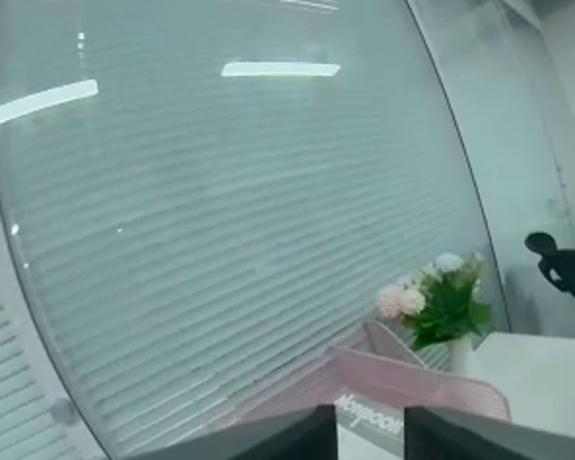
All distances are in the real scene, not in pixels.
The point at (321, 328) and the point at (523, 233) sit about 99.0 centimetres from each other.
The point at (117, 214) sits 43.4 centimetres from the camera.
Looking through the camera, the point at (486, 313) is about 43.3 centimetres away.
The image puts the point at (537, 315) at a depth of 90.9 centimetres.
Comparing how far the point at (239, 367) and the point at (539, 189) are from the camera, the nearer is the point at (239, 367).
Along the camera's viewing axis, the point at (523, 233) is 93.3 centimetres out.
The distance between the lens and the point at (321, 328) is 51.9 centimetres.
